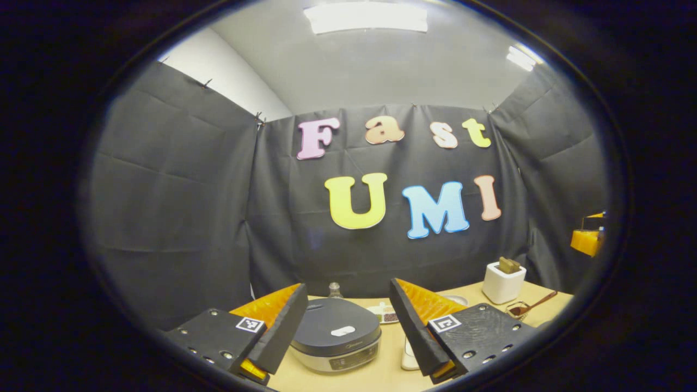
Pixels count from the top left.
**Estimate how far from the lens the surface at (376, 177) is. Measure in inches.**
~37.8 in

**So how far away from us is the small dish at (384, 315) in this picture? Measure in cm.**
~55.4 cm

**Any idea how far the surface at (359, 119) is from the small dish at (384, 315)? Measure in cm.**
~131.5 cm

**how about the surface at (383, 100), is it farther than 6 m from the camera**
No

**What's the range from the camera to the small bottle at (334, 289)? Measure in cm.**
~60.3 cm

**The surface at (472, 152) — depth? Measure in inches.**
~36.2 in

